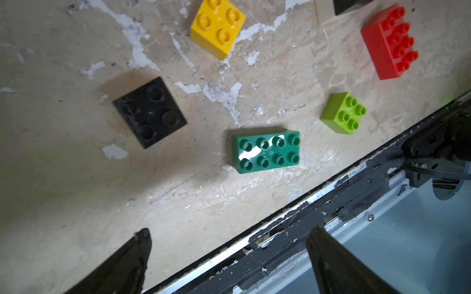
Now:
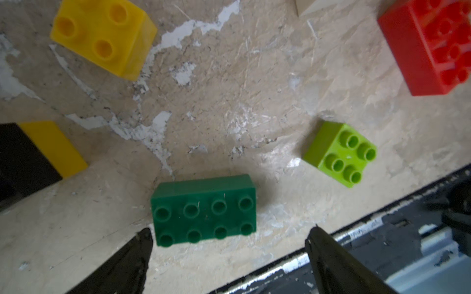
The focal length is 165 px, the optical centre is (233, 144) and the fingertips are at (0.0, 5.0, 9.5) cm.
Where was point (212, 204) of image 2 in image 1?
[277, 141]
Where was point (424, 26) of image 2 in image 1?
[386, 36]
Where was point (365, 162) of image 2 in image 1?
[360, 117]
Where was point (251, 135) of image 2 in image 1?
[290, 102]
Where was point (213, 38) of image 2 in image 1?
[270, 35]
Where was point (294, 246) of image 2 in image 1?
[314, 184]
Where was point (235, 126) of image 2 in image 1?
[281, 95]
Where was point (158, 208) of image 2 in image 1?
[246, 142]
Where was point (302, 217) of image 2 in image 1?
[319, 162]
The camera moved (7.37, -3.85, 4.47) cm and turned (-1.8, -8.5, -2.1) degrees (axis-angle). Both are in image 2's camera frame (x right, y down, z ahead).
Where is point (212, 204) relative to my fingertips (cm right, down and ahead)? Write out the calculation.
In image 1: (277, 141)
Lens distortion: small
Without the rotation = (277, 141) rotated by (1.8, 8.5, 2.1) degrees = (305, 138)
Shift in x = 305 − 212 = 93 px
Pixels from centre = 305 − 233 = 72 px
Depth = (focal length × move right − pixels from centre × move ahead) ÷ shift = (165 × 7.37 − 72 × 4.47) ÷ 93 = (1216.05 − 321.84) ÷ 93 = 894.21 ÷ 93 = 9.6 cm
Right of the camera ≈ -1.2 cm
Down from the camera ≈ 3.3 cm
Offset = (right, down, depth) − fingertips = (-1.2, 3.3, 9.6) − (0.0, 5.0, 9.5) = (-1.2, -1.7, 0.1) cm
Would closing now pinch that exact spot? maybe
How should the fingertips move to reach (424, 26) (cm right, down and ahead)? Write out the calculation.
In image 1: (386, 36)
Lens distortion: small
Without the rotation = (386, 36) rotated by (1.8, 8.5, 2.1) degrees = (449, 15)
Shift in x = 449 − 424 = 25 px
Pixels from centre = 449 − 233 = 216 px
Depth = (focal length × move right − pixels from centre × move ahead) ÷ shift = (165 × 7.37 − 216 × 4.47) ÷ 25 = (1216.05 − 965.52) ÷ 25 = 250.53 ÷ 25 = 10.0 cm
Right of the camera ≈ 11.6 cm
Down from the camera ≈ -6.7 cm
Offset = (right, down, depth) − fingertips = (11.6, -6.7, 10.0) − (0.0, 5.0, 9.5) = (11.6, -11.7, 0.5) cm
Would closing now pinch that exact spot? no
